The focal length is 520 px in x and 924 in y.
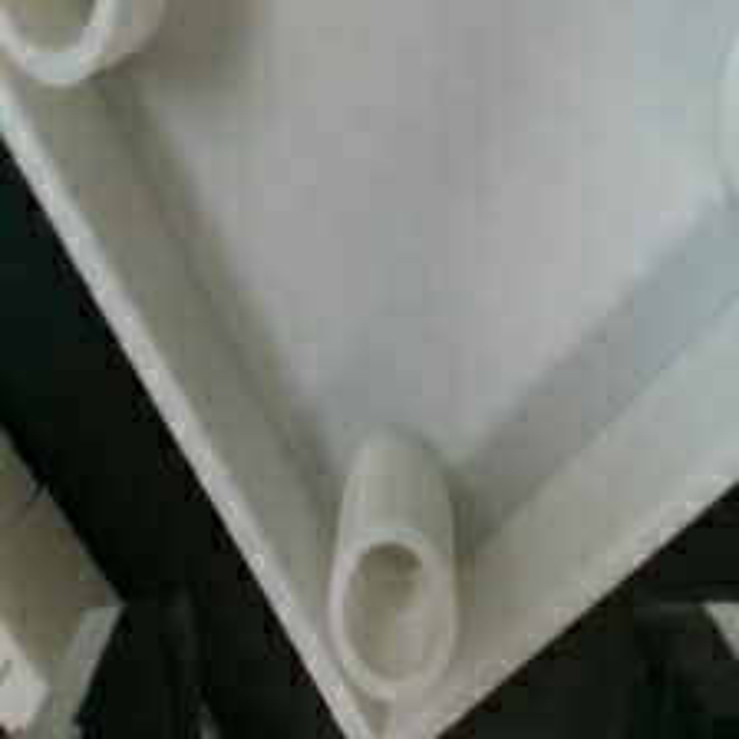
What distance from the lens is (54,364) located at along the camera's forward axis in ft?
0.493

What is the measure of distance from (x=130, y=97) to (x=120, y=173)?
0.037ft

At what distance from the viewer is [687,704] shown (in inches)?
2.72

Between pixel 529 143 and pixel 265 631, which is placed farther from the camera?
pixel 265 631

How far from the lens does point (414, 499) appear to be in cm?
13.1

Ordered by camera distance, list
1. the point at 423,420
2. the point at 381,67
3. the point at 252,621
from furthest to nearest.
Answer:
the point at 252,621
the point at 423,420
the point at 381,67

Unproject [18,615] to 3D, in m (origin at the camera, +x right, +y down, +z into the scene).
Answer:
(-0.097, 0.039, 0.142)

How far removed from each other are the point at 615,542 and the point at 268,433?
3.51 inches

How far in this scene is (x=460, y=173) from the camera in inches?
5.05

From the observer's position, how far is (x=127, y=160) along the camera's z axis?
0.133 metres

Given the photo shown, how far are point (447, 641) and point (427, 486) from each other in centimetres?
2.2

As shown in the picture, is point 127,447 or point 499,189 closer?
point 499,189

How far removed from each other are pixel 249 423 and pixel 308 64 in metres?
0.054

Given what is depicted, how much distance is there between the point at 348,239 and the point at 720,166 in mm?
89

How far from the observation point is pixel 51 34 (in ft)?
0.363

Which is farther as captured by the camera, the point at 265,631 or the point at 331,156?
the point at 265,631

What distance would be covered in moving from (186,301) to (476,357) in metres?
0.076

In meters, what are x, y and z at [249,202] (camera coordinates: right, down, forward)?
(-0.033, -0.023, 0.135)

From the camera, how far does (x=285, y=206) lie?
0.134 meters

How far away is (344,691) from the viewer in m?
0.136

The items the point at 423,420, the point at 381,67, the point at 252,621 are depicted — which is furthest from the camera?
the point at 252,621

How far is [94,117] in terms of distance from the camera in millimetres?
128

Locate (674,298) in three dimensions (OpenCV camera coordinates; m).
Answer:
(0.075, -0.009, 0.131)
